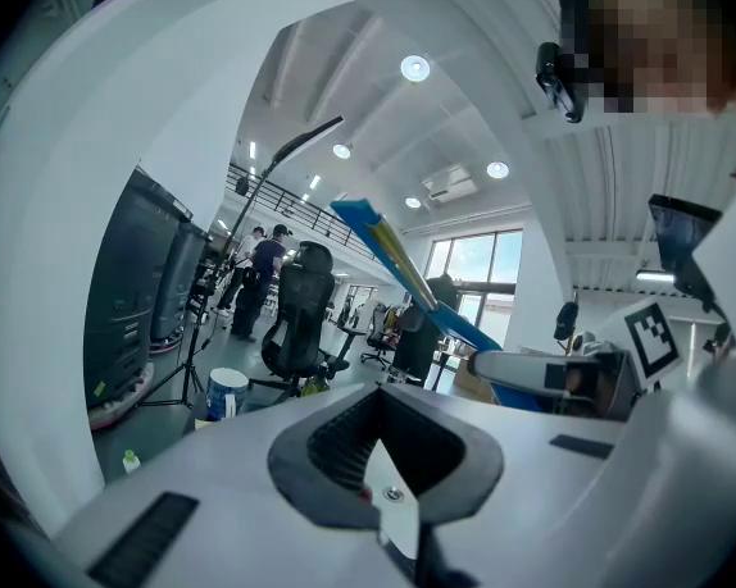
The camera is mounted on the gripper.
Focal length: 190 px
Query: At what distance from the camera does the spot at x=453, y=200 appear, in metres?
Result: 5.817 metres or so.
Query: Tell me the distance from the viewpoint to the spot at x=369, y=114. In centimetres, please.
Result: That's 415.2 centimetres.
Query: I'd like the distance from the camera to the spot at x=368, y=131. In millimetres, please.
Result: Maybe 4730 millimetres.
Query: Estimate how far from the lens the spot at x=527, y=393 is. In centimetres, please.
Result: Its depth is about 11.5 centimetres.
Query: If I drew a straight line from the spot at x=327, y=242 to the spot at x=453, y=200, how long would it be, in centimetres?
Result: They're about 444.5 centimetres apart.
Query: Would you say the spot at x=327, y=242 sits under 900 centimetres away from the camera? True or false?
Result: true
